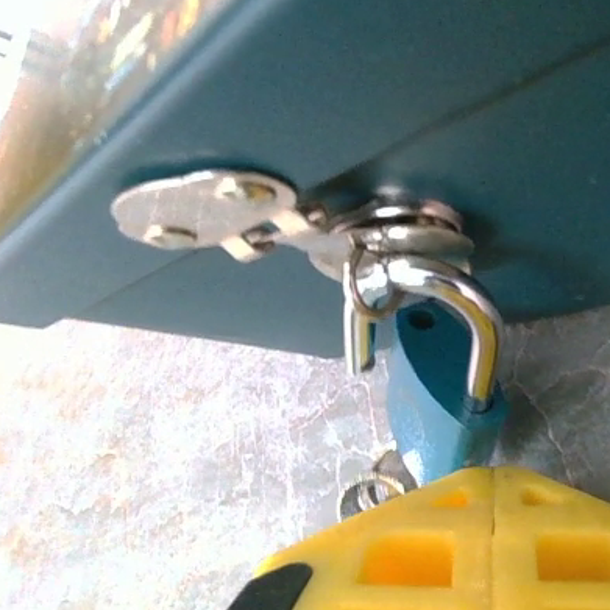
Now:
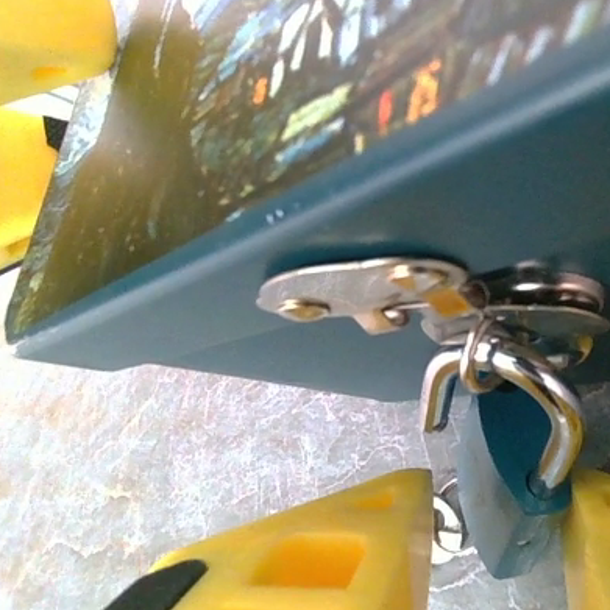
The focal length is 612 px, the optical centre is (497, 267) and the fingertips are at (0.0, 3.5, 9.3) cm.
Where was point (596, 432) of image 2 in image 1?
[550, 353]
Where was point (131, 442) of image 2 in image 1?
[116, 401]
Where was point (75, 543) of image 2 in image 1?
[66, 502]
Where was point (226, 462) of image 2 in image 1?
[204, 412]
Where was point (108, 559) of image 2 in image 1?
[96, 514]
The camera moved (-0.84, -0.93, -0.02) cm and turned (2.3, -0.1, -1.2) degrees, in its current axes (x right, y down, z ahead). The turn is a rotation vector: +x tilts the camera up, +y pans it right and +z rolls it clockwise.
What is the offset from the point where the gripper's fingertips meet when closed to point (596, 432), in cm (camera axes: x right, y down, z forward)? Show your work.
In image 1: (550, 353)
Lens distortion: small
Corrected for the turn = (550, 353) rotated by (-2.3, 0.1, 1.2) degrees = (549, 379)
Parallax in y = 379 - 432 = -53 px
Pixels from centre = 379 - 267 = 112 px
Depth = (focal length * move down - pixels from centre * move ahead) / parallax = (612 * (-0.93) - 112 * (-0.02)) / (-53) = (-569.16 - (-2.24)) / (-53) = -566.92 / (-53) = 10.7 cm
Right of the camera = (x - centre x) * depth / focal length = (596 - 497) * 10.7 / 612 = 1.7 cm
Down from the camera = (y - centre y) * depth / focal length = (432 - 267) * 10.7 / 612 = 2.9 cm
From the fingertips = (right, down, depth) - fingertips = (1.7, 2.9, 10.7) - (0.0, 3.5, 9.3) = (1.7, -0.6, 1.4) cm
Between the fingers? no
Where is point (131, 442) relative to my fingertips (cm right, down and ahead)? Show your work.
In image 1: (116, 401)
Lens distortion: small
Corrected for the turn = (116, 401) rotated by (-2.3, 0.1, 1.2) degrees = (111, 419)
Parallax in y = 419 - 442 = -23 px
Pixels from centre = 419 - 267 = 152 px
Depth = (focal length * move down - pixels from centre * move ahead) / parallax = (612 * (-0.93) - 152 * (-0.02)) / (-23) = (-569.16 - (-3.04)) / (-23) = -566.12 / (-23) = 24.6 cm
Right of the camera ~ -14.9 cm
Down from the camera ~ 7.1 cm
From the fingertips = (right, down, depth) - fingertips = (-14.9, 7.1, 24.6) - (0.0, 3.5, 9.3) = (-14.9, 3.6, 15.3) cm
Between the fingers? no
